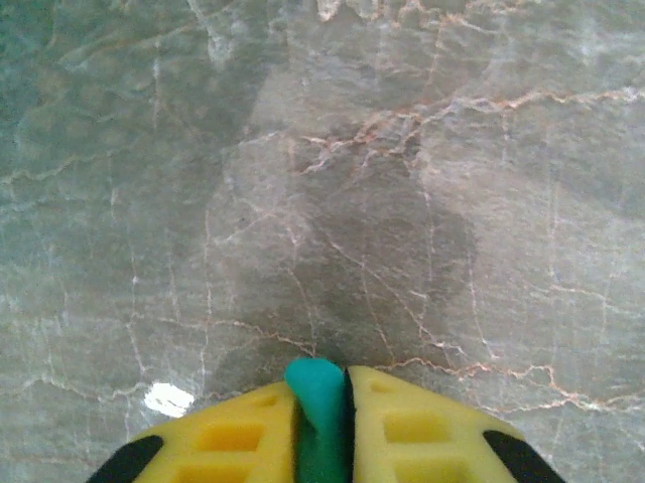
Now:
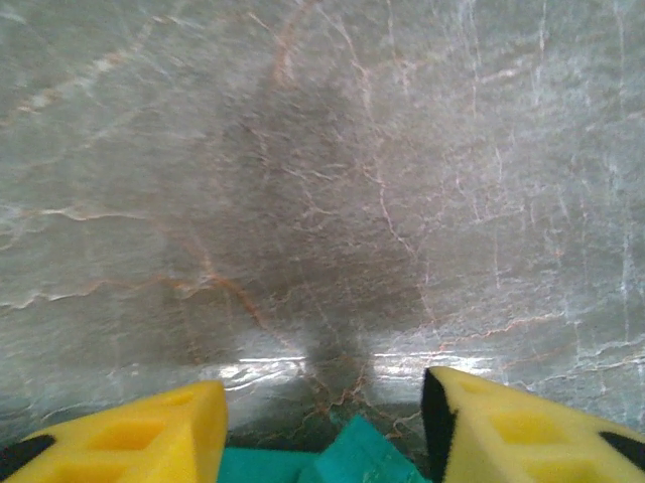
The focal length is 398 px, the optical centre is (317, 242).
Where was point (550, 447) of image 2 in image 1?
on the gripper
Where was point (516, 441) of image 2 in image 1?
on the gripper
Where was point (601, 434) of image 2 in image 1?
on the gripper
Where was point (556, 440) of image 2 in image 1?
on the gripper
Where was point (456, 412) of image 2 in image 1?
on the gripper
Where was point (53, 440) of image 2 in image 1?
on the gripper
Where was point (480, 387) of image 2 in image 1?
on the gripper
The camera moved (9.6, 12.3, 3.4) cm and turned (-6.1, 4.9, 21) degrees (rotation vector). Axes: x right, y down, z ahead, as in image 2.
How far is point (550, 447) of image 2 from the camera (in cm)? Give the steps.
In image 1: it moves with the camera, so can't triangulate
Depth by eye ≈ 5.8 cm
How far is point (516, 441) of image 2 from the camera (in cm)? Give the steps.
In image 1: it moves with the camera, so can't triangulate
Depth by eye ≈ 7.2 cm
